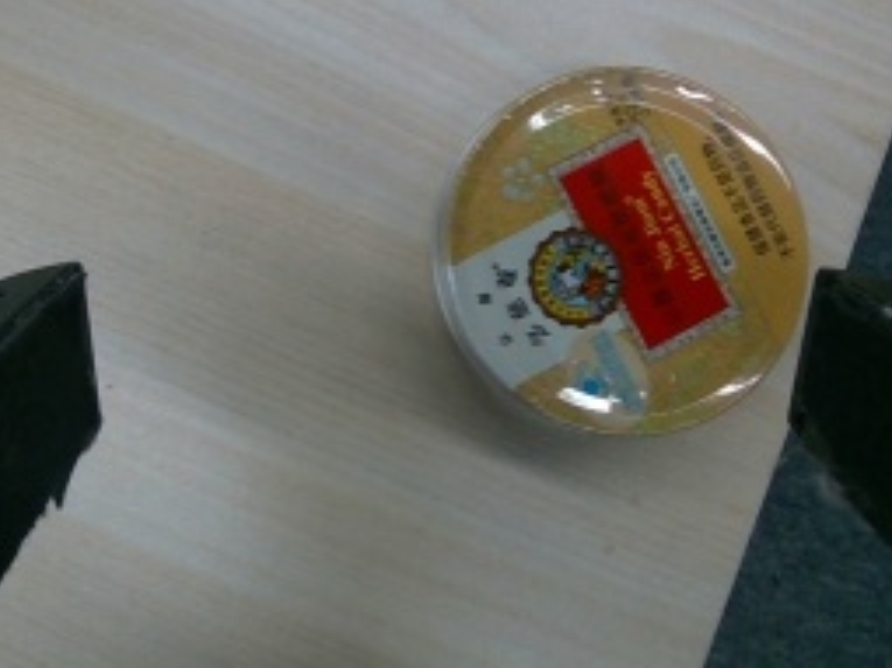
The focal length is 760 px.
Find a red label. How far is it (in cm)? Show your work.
Position in the image: (673, 295)
Opposite edges: (599, 158), (689, 328)
Apparent size = sqrt((689 - 599)**2 + (328 - 158)**2) = 192 px
Physical size ~ 3.6 cm
Depth = focal length * physical size / apparent size = 760 * 3.6 / 192 = 14.2 cm
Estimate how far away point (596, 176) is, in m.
0.144
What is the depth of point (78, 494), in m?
0.155
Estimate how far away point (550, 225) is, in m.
0.142
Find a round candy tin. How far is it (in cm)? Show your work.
Position in the image: (620, 264)
Opposite edges: (439, 250), (806, 250)
Apparent size = 806 - 439 = 367 px
Physical size ~ 7.1 cm
Depth = focal length * physical size / apparent size = 760 * 7.1 / 367 = 14.7 cm
